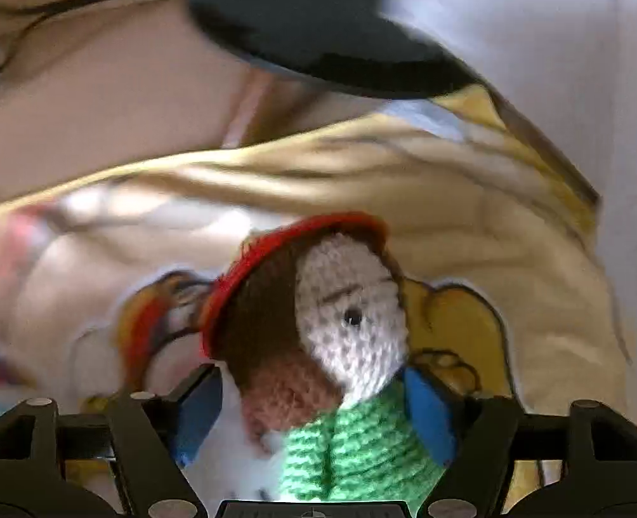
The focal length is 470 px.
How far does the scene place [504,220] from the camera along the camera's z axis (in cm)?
26.4

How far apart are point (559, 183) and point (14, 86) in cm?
38.1

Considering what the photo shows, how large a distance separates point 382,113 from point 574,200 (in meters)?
0.150

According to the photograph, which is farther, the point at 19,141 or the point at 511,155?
the point at 511,155

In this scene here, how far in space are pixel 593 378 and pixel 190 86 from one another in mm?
291

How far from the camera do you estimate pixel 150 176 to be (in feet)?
0.733

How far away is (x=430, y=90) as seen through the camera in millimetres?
233

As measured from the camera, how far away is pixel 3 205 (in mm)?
197

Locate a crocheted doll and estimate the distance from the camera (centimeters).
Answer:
[329, 340], 13.7 centimeters

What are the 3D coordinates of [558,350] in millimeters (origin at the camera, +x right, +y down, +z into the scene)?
(123, 47, 218)

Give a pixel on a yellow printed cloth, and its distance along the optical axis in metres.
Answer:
[470,175], 0.282 metres

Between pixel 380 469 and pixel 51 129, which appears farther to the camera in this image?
pixel 51 129

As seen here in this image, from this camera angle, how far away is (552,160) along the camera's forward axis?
321 millimetres

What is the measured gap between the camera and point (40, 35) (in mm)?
284

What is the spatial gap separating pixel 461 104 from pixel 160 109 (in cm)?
20.8

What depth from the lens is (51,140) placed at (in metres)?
0.229

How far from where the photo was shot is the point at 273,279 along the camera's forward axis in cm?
14.3

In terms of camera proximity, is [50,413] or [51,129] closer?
[50,413]

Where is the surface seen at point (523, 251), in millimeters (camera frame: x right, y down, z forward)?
(118, -4, 253)
